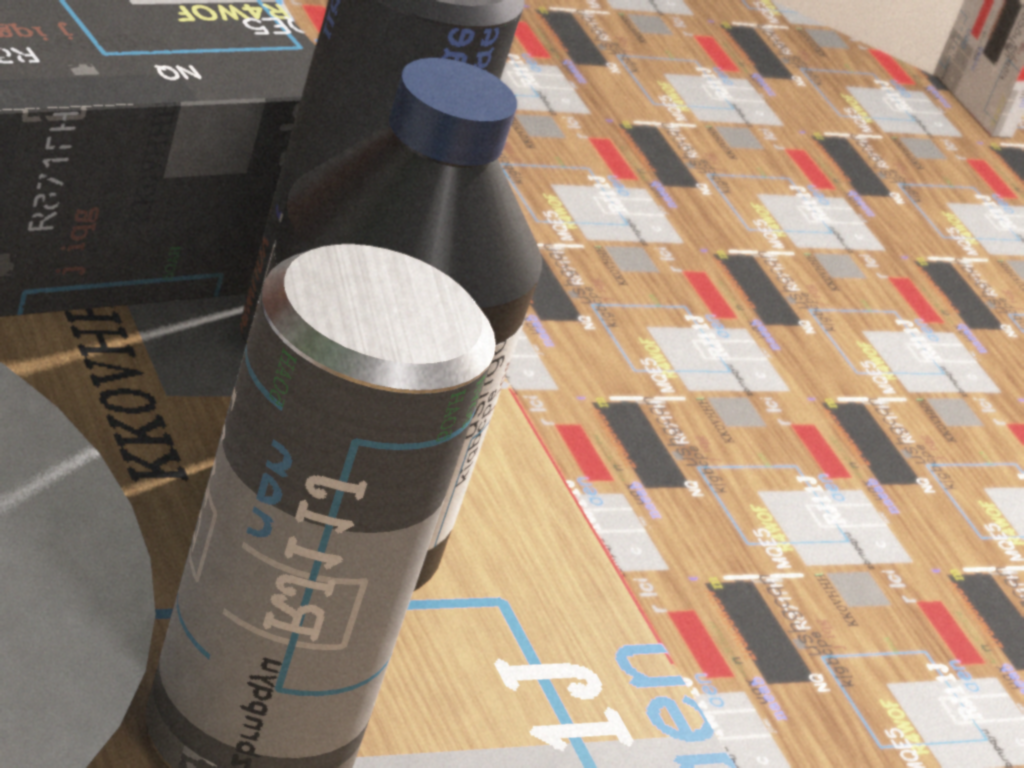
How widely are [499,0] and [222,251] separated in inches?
5.16

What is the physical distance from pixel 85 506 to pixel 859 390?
1.968 meters

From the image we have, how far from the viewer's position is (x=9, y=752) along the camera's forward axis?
0.592 m

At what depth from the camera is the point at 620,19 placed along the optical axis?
3.140 m

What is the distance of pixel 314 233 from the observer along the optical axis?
647 millimetres

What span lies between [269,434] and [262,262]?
20.6cm

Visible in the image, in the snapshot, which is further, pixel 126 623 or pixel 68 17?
pixel 68 17

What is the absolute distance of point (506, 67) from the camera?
294.6cm

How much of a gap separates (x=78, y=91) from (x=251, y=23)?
82mm

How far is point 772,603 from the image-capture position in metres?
2.245

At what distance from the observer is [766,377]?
2552 millimetres

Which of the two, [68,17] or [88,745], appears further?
[68,17]

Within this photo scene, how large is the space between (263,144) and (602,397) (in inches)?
66.08

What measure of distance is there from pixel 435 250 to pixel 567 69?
93.30 inches

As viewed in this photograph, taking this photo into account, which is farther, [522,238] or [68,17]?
[68,17]

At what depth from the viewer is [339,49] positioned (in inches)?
28.10

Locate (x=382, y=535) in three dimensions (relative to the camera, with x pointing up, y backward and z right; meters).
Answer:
(-0.034, -0.573, -0.029)

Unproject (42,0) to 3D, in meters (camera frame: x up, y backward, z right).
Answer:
(0.114, -0.768, -0.140)

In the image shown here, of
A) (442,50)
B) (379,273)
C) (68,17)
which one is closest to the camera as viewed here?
(379,273)

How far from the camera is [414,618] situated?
0.697 m

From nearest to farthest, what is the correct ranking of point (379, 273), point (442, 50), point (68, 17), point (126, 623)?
point (379, 273), point (126, 623), point (442, 50), point (68, 17)

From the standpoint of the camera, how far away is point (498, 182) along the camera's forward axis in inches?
25.72

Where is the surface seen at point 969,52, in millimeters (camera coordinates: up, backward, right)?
(412, -3204, 568)
